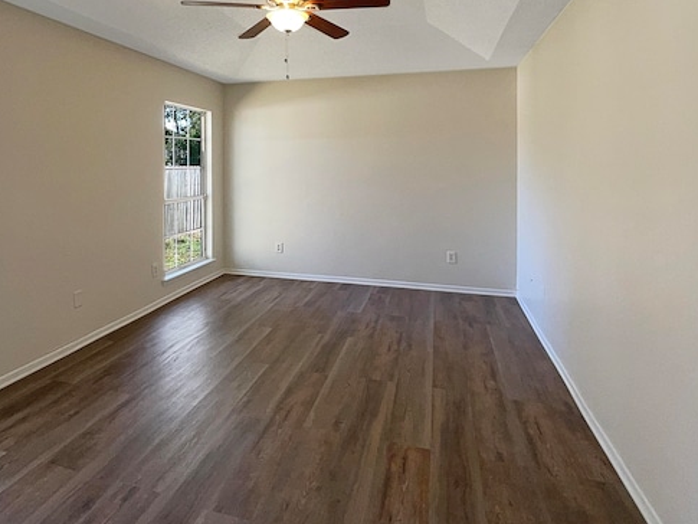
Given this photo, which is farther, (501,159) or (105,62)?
(501,159)

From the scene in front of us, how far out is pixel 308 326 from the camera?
4141 mm

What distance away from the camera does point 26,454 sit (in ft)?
7.09

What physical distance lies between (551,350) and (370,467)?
6.57 ft

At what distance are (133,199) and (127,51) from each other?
52.4 inches

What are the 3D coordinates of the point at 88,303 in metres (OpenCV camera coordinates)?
(-2.17, 0.34, 3.58)

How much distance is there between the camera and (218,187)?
5.73 m

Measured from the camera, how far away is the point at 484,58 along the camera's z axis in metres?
4.45

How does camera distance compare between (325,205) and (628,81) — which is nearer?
(628,81)

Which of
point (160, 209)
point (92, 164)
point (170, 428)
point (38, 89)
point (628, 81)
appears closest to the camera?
point (628, 81)

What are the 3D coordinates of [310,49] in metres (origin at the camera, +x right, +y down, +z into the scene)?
(-0.39, -2.11, 4.31)

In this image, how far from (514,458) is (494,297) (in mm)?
3074

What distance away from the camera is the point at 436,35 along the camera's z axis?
388cm

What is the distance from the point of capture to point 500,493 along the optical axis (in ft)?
6.84

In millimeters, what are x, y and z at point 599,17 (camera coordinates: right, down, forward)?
(1302, -1283, 2389)

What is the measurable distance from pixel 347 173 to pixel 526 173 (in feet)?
6.59

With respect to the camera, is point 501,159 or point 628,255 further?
point 501,159

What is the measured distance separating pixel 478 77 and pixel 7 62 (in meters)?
4.40

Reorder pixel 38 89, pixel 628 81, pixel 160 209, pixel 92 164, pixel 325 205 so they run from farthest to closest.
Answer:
pixel 325 205 > pixel 160 209 > pixel 92 164 > pixel 38 89 > pixel 628 81

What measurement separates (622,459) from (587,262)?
1020 mm

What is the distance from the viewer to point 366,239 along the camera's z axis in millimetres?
5561

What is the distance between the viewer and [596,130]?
2487 mm

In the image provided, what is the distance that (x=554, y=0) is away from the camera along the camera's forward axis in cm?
284
